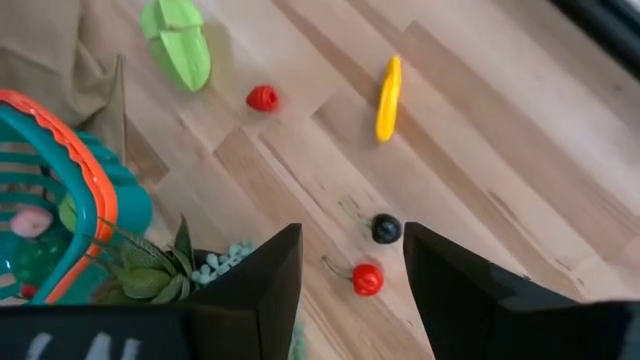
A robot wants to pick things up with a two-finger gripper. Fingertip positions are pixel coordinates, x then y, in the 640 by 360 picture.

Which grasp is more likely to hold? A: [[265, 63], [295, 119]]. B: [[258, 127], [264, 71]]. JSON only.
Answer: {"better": "B", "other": "slips"}

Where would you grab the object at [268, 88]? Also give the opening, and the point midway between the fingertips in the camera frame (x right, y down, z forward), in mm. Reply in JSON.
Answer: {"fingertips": [[264, 124], [266, 76]], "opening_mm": 41, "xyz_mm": [-52, -69, 280]}

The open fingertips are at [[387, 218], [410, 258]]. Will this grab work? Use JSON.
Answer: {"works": false, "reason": "finger_hits_object"}

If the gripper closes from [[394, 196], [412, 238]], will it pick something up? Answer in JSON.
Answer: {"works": false, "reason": "slips"}

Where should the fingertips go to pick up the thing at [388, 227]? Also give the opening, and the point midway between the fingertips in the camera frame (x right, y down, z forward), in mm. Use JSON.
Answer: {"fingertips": [[359, 226], [410, 227]], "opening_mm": 40, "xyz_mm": [48, 38, 262]}

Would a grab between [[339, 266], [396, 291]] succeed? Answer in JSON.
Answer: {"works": true}

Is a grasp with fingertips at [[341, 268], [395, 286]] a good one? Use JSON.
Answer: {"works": true}

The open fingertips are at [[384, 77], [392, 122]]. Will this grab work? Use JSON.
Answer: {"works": false, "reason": "too_narrow"}

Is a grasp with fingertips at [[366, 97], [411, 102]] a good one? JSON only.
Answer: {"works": true}

